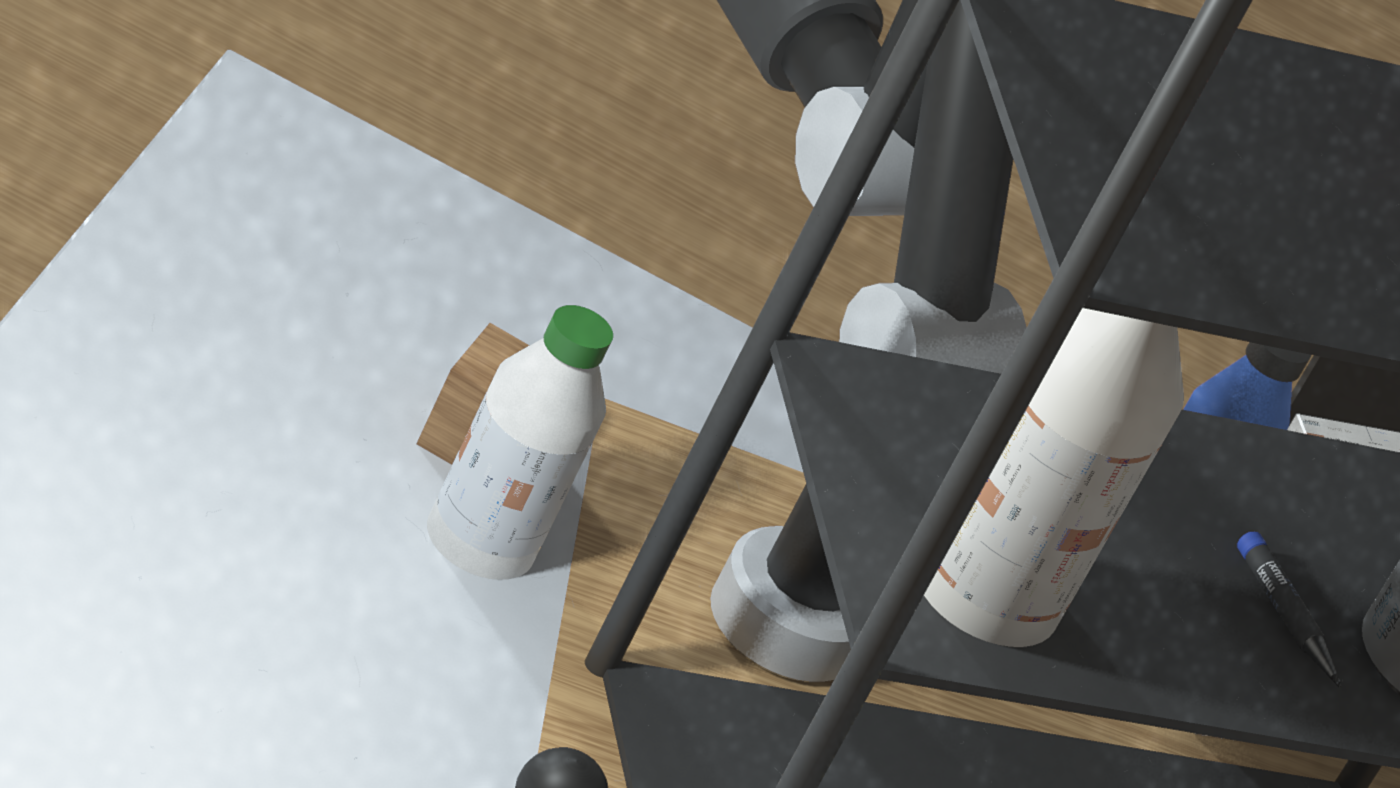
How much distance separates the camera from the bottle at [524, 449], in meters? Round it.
about 2.5 m
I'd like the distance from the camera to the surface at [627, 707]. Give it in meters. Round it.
about 2.5 m
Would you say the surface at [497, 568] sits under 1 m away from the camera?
nope
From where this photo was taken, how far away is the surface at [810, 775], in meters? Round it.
about 2.2 m
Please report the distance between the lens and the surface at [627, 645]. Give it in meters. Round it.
about 2.5 m
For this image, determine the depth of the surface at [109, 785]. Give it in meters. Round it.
about 2.3 m
